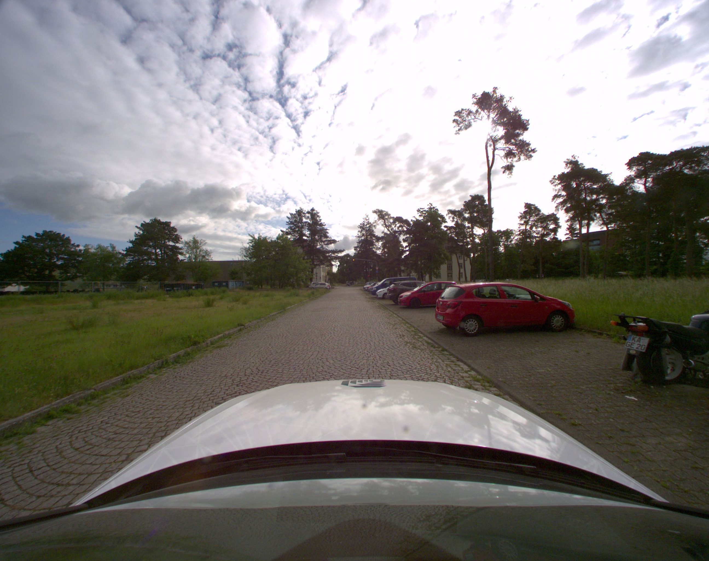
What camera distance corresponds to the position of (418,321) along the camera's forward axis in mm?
10397

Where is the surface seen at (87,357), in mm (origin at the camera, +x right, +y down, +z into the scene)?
(-4966, 1417, 4840)

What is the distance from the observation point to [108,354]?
510 centimetres

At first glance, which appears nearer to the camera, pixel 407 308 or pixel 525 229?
pixel 407 308

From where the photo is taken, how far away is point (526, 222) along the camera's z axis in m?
70.8

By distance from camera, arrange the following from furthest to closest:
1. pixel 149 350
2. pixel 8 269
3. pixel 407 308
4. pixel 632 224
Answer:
pixel 8 269
pixel 632 224
pixel 407 308
pixel 149 350

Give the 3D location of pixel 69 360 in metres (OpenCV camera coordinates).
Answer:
(-5.41, 1.50, 4.94)

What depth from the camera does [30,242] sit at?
65954 mm

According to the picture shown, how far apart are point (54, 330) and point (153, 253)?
2876 inches

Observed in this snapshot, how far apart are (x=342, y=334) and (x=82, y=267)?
93.2 metres

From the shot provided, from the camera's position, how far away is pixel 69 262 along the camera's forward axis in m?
69.4

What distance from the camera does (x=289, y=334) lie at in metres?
7.82

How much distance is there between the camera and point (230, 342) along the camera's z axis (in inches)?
291

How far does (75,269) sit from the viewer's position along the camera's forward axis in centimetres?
7117

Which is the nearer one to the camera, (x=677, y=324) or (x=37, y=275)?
(x=677, y=324)

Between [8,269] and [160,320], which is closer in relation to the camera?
[160,320]

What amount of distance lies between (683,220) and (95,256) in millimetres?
120055

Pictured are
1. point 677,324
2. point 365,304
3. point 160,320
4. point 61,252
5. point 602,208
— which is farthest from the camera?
point 61,252

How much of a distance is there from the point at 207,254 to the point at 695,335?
276 ft

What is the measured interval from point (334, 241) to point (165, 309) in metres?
55.9

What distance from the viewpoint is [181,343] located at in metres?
6.51

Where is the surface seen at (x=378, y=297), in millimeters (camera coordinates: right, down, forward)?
(1918, 1828, 26222)

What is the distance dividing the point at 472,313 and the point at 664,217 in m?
50.3
